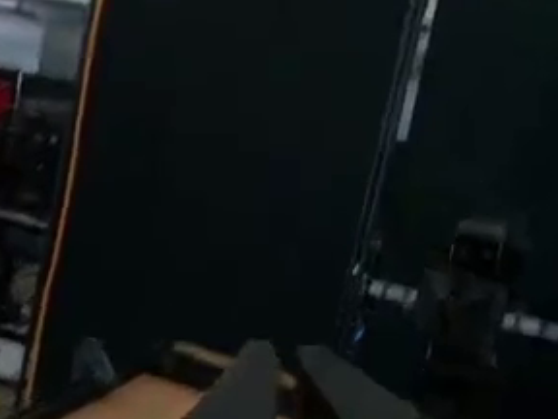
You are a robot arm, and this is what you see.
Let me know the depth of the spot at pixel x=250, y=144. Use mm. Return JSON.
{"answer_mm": 1584}

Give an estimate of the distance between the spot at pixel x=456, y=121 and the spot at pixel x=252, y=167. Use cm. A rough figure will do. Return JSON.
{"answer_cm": 48}

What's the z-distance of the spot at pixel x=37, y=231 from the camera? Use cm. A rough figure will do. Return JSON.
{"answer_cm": 278}

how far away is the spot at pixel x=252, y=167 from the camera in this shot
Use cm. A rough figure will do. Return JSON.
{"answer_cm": 158}

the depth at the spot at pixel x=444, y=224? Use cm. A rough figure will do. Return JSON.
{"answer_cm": 147}

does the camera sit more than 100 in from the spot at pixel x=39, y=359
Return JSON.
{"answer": false}

